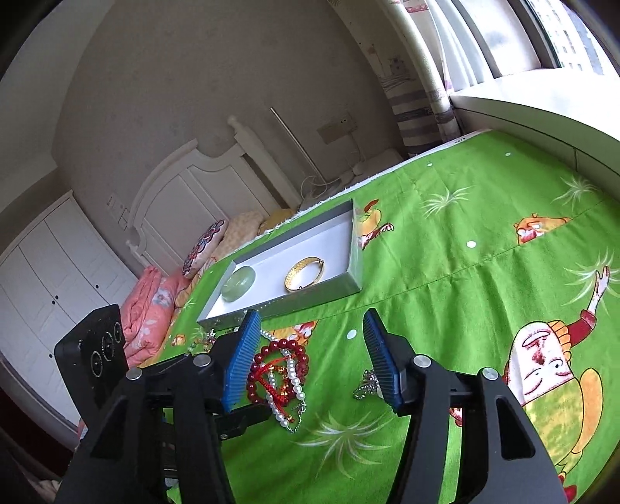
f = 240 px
**Distance of pixel (455, 390) relative to pixel (216, 404) in cm?**
Around 8.0 cm

**Distance of pixel (135, 352) relative to pixel (246, 419) in cm?**
Around 124.9 cm

**Distance of pixel (491, 213) relative to pixel (445, 216) in cm?**
Around 5.8 cm

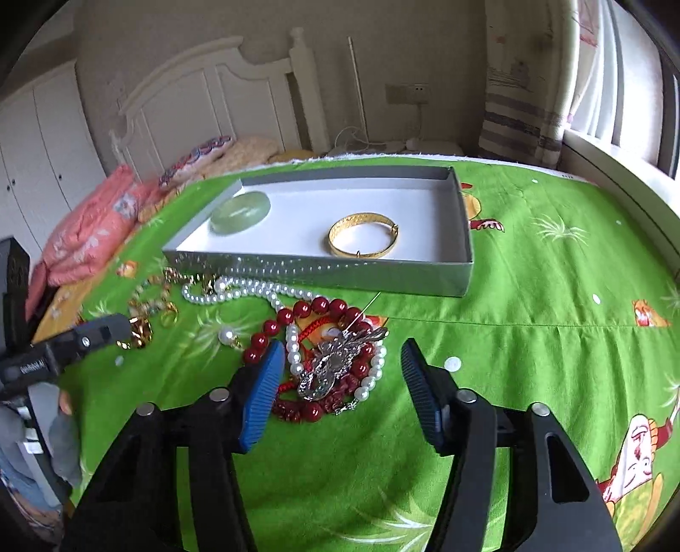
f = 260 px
**Distance of pixel (148, 393) relative to pixel (284, 149) in cm?**
Around 112.0 cm

**Distance of pixel (334, 434) relative to pixel (210, 170) in cm?**
Around 97.3 cm

**Distance of pixel (233, 236) relative to pixel (324, 226) in cm?**
Around 10.7 cm

